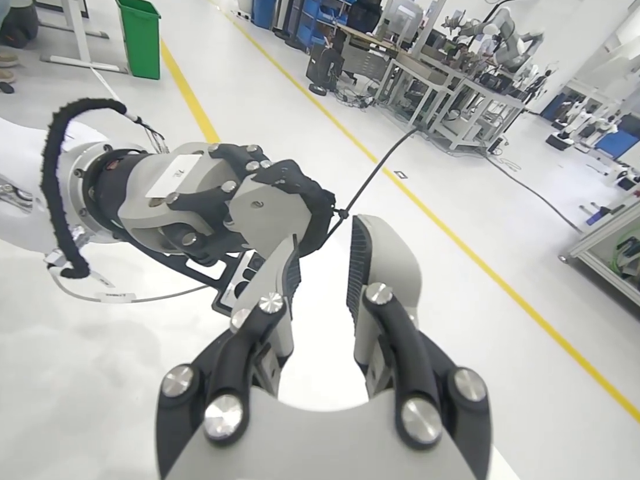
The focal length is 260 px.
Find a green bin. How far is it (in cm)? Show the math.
Location: (140, 18)
Edges: (124, 38), (158, 30)
Apparent size = sqrt((158 - 124)^2 + (38 - 30)^2) = 35 px
Physical size ≈ 25.5 cm
Depth = focal length * physical size / apparent size = 260 * 25.5 / 35 = 189.4 cm
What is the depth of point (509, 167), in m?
4.044
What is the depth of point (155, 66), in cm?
213.2
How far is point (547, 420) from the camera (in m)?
1.296
